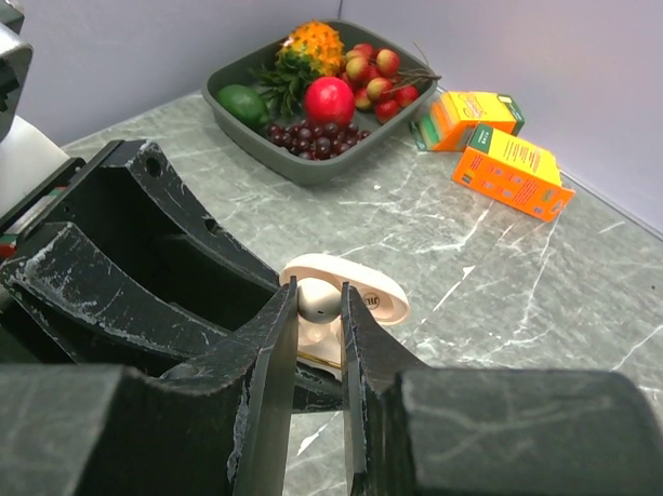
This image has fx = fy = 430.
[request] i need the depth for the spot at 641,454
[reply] Estimated at 3.0 cm.
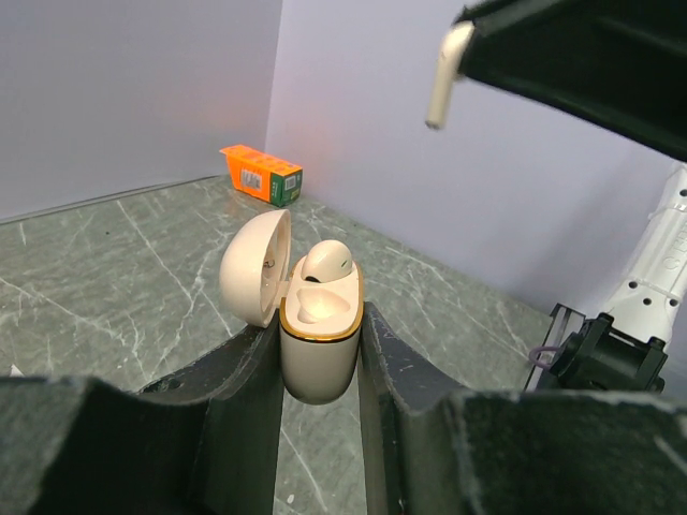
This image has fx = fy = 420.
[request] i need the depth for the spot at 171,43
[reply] Estimated at 71.2 cm.
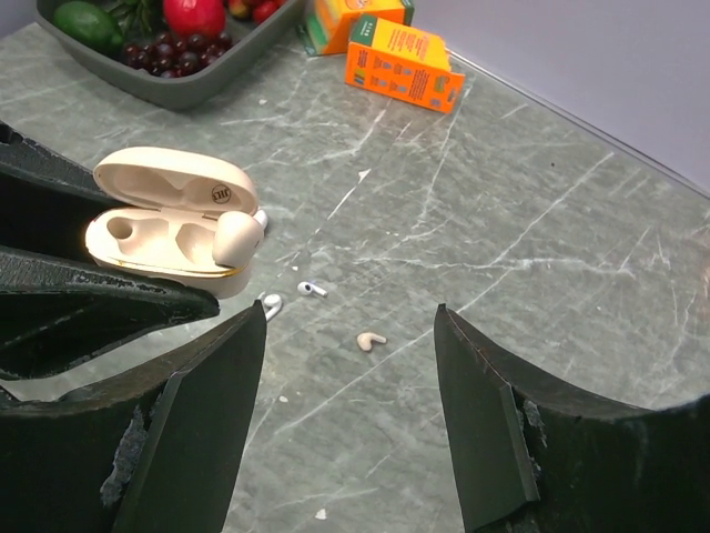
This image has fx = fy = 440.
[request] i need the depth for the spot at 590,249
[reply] Estimated at 56.7 cm.
